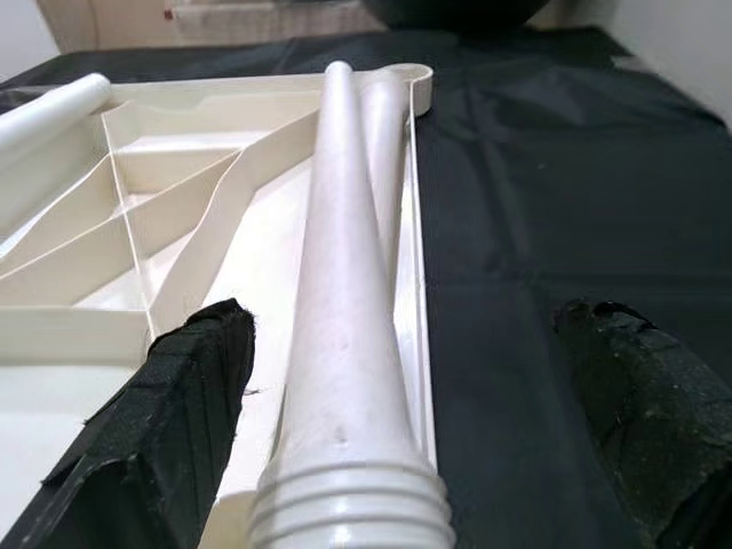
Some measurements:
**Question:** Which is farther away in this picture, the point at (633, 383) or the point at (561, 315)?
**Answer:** the point at (561, 315)

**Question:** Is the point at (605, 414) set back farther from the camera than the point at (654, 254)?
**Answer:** no

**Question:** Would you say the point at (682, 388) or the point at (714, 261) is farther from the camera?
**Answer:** the point at (714, 261)

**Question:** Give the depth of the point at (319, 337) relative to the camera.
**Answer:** 0.142m

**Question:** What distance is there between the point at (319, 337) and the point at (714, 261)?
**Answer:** 0.225m

